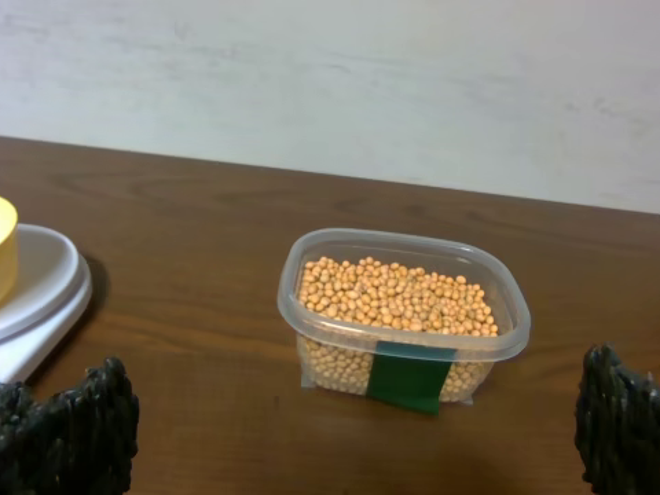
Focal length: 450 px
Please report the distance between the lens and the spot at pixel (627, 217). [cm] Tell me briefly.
Somewhere near 61 centimeters.
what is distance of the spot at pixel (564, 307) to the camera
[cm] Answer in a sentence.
Its depth is about 42 centimeters.
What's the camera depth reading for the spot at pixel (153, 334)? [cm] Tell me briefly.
33 centimeters, roughly.
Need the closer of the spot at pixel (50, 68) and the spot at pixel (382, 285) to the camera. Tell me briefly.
The spot at pixel (382, 285), it seems.
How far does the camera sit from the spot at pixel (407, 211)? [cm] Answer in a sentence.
The spot at pixel (407, 211) sits about 55 centimeters away.
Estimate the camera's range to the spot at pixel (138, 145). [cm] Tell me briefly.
Looks like 61 centimeters.
